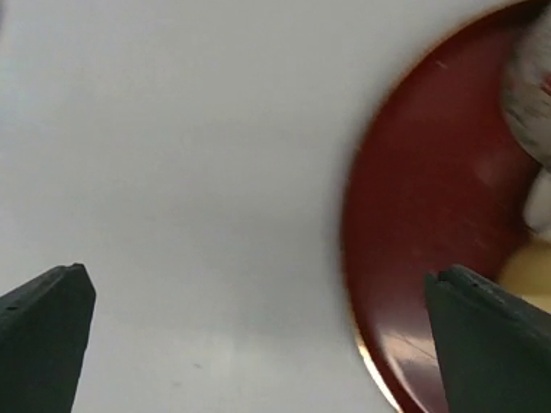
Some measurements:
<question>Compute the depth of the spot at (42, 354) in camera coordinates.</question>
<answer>I'd say 11.6cm.</answer>
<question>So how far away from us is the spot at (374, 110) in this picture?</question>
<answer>It's roughly 38.8cm from the lens.</answer>
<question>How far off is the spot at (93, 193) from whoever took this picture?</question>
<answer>I'd say 39.1cm.</answer>
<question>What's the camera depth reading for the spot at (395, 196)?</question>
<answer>The camera is 38.1cm from the spot at (395, 196).</answer>
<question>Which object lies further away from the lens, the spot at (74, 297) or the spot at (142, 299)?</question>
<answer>The farther one is the spot at (142, 299).</answer>
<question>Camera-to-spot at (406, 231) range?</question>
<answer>It's roughly 37.8cm from the lens.</answer>
